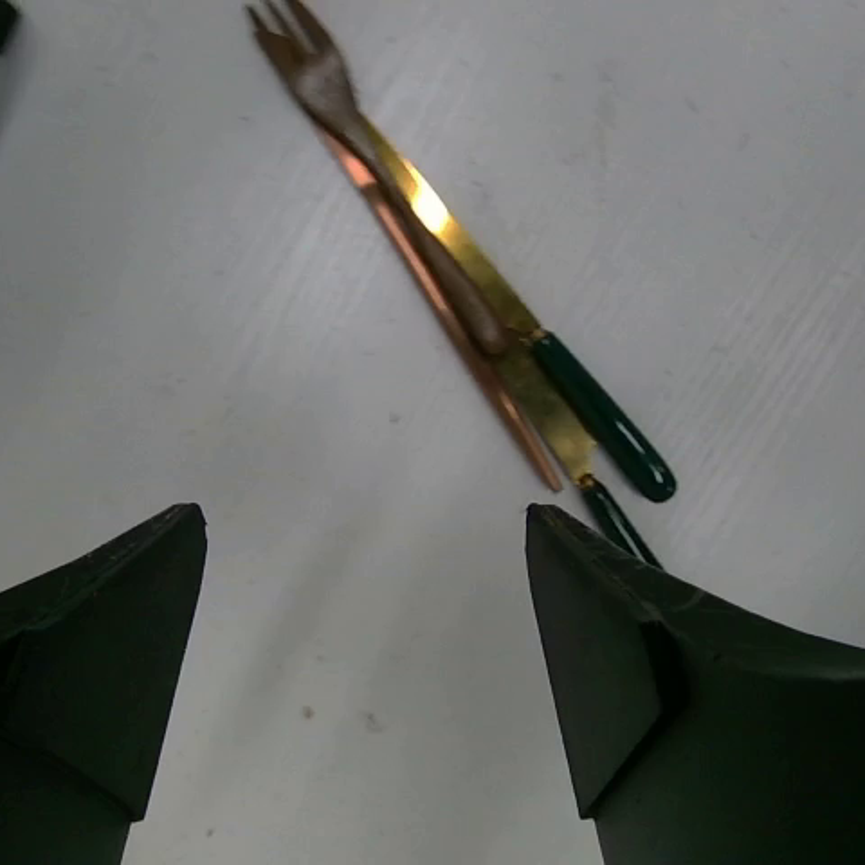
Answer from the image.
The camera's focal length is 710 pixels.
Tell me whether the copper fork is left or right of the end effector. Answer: left
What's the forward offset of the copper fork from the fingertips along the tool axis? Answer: about 20.2cm
